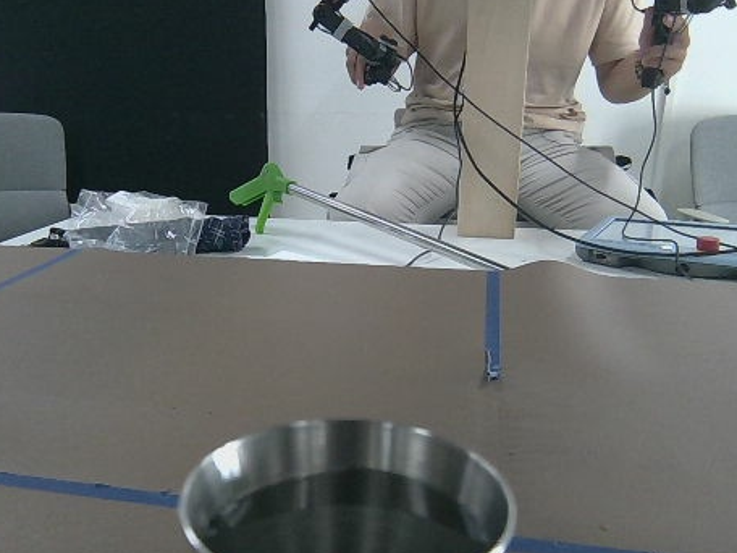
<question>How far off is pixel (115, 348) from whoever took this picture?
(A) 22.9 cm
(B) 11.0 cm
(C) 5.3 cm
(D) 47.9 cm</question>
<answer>D</answer>
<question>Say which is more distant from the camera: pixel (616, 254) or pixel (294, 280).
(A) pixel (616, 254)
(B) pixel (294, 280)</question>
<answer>A</answer>
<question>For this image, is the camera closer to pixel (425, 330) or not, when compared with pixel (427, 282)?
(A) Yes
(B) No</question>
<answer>A</answer>
